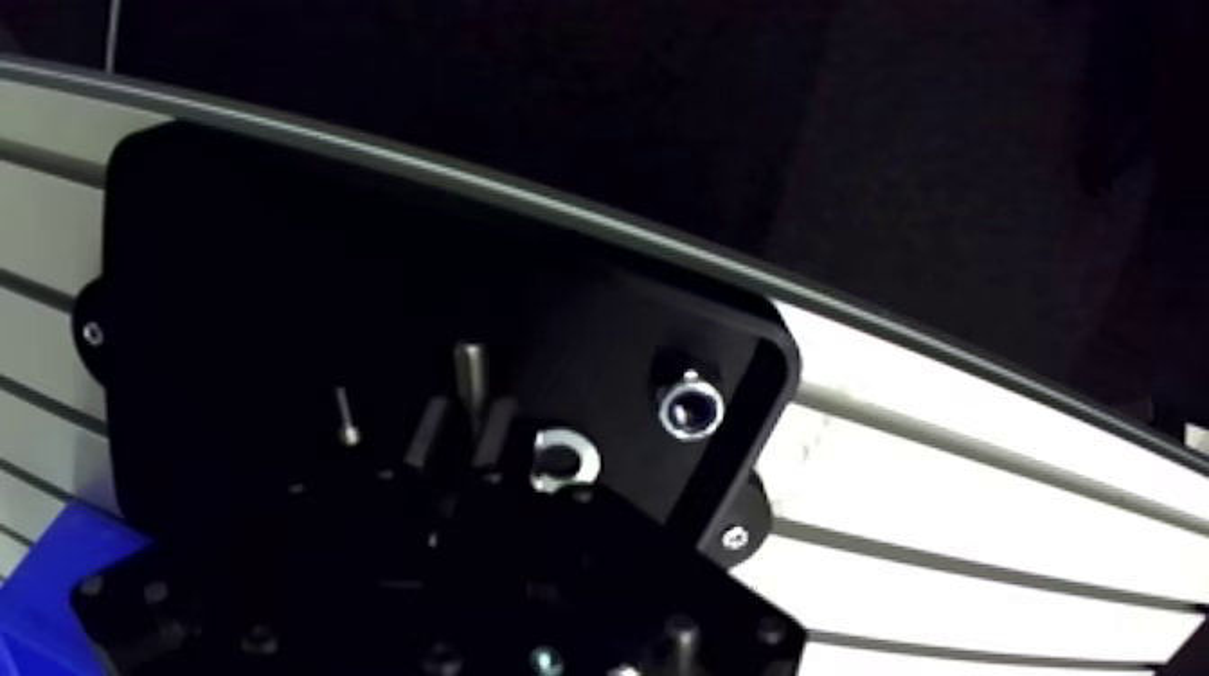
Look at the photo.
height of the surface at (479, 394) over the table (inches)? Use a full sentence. Measured up from the table, the surface at (479, 394) is at 0.8 inches.
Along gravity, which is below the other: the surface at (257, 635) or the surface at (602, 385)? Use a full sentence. Of the surface at (257, 635) and the surface at (602, 385), the surface at (602, 385) is lower.
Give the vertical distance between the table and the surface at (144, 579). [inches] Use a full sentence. Measured up from the table, the surface at (144, 579) is at 4.1 inches.
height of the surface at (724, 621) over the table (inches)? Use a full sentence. The surface at (724, 621) is 4.1 inches above the table.
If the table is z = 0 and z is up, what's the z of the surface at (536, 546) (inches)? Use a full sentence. Measured up from the table, the surface at (536, 546) is at 3.3 inches.
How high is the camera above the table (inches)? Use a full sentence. The lens's height over the table is 6.8 inches.
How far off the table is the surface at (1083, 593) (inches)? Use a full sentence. The surface at (1083, 593) is 0.0 inches above the table.
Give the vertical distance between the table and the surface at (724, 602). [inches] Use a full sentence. Measured up from the table, the surface at (724, 602) is at 3.9 inches.
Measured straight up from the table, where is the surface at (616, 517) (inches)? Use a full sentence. Relative to the table, the height of the surface at (616, 517) is 2.9 inches.
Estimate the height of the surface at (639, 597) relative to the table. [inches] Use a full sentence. Relative to the table, the height of the surface at (639, 597) is 3.8 inches.
